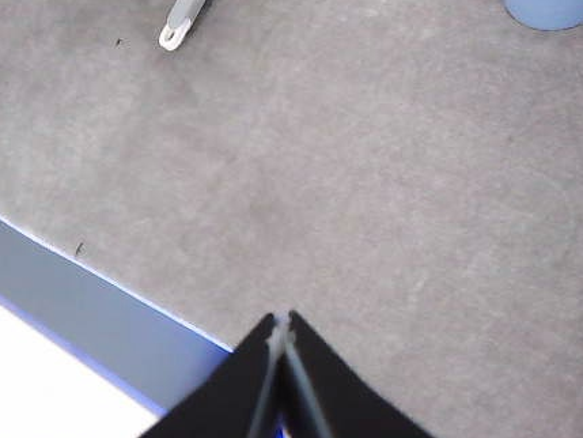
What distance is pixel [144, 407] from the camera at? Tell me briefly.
The camera is 36.0 cm from pixel [144, 407].

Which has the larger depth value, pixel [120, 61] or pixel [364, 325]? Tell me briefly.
Pixel [120, 61], I'd say.

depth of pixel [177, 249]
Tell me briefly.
About 38.2 cm.

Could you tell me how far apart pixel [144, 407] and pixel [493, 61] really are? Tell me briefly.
Around 28.3 cm, point to point.

